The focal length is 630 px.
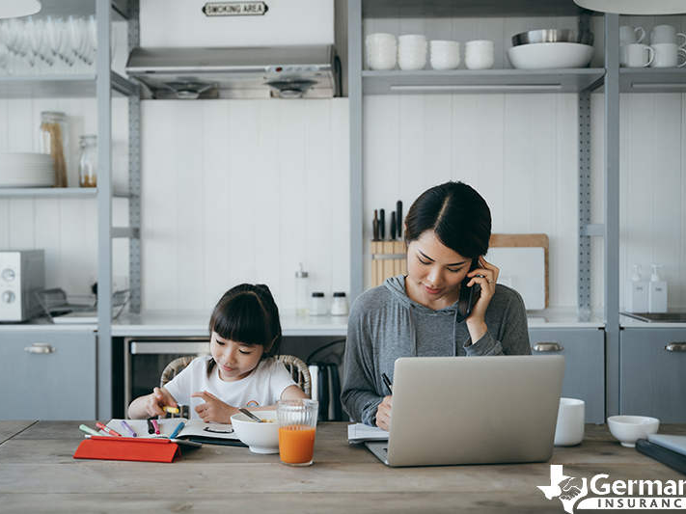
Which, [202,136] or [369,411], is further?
[202,136]

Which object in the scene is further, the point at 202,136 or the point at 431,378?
the point at 202,136

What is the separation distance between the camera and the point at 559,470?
1.19m

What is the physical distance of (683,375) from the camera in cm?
255

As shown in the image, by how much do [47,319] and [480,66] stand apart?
2.18m

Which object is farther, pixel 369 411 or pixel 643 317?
pixel 643 317

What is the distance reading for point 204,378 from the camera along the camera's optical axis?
1.81 m

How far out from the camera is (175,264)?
3088 mm

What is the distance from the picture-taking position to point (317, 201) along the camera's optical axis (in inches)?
121

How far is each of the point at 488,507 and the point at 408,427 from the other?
0.66 ft

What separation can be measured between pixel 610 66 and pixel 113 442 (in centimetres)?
236

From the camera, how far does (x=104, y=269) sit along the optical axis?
262cm

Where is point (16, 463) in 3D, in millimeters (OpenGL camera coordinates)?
(-646, -409, -1232)

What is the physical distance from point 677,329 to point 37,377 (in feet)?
8.60

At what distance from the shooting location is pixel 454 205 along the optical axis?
158 centimetres

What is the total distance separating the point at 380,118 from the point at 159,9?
1.13 metres

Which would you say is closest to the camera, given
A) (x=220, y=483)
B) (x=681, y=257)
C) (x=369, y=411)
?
(x=220, y=483)

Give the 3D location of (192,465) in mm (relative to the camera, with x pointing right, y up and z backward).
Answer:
(-294, -408, -1221)

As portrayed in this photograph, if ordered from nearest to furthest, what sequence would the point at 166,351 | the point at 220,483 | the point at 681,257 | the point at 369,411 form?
the point at 220,483 → the point at 369,411 → the point at 166,351 → the point at 681,257

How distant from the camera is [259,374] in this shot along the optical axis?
1.81 m

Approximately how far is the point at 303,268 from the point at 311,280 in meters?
0.07

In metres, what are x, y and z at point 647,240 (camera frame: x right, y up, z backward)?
(1.46, 0.08, -3.03)

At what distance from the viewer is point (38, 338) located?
257cm
